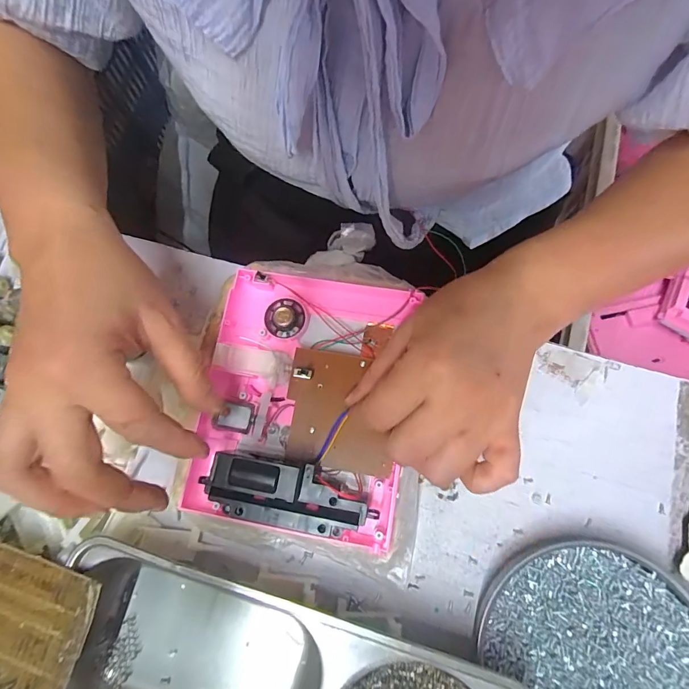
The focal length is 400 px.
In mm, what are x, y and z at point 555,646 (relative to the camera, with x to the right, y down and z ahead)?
(131, 187, 248)

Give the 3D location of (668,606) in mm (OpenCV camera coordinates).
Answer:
(195, 158, 240)

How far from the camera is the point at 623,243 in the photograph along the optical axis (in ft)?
0.759

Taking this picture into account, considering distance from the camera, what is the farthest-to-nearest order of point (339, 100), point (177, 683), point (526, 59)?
point (177, 683), point (339, 100), point (526, 59)

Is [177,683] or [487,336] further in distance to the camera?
[177,683]

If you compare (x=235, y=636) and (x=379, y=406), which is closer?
(x=379, y=406)

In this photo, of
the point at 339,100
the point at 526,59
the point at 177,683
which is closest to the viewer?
the point at 526,59

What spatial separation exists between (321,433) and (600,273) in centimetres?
19.2

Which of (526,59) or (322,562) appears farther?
(322,562)

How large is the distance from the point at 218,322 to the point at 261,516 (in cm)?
12.9

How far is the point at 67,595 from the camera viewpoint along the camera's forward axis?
234 millimetres

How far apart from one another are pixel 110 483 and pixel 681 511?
1.148 feet

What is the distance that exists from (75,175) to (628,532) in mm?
402

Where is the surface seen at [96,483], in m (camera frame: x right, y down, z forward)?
(-0.117, 0.065, 0.188)

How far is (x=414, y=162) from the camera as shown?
0.246 metres

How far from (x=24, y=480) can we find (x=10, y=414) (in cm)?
3.2

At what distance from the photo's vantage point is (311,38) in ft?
0.603

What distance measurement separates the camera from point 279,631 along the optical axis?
0.856 feet

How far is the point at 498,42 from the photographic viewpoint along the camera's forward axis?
0.589ft

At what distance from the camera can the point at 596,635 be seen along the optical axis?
9.80 inches

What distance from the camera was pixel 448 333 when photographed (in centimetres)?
20.0

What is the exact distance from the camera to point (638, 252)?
0.772 ft

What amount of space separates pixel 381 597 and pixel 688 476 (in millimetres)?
224
